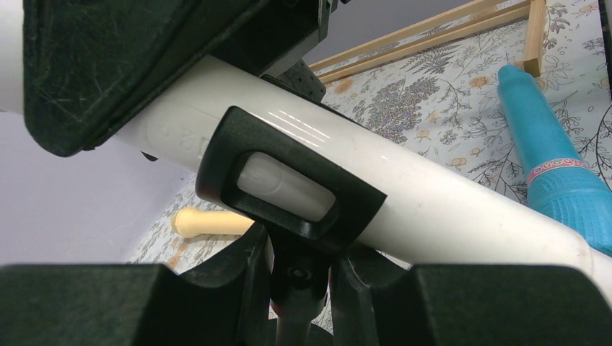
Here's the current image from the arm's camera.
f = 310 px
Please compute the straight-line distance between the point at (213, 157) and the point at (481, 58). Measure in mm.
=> 429 mm
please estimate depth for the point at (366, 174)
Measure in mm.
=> 83 mm
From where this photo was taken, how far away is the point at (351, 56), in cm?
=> 56.7 cm
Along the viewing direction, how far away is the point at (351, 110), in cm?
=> 49.7 cm
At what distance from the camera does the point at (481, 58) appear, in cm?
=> 39.6 cm
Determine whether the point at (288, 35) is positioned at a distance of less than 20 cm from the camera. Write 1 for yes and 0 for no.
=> 1
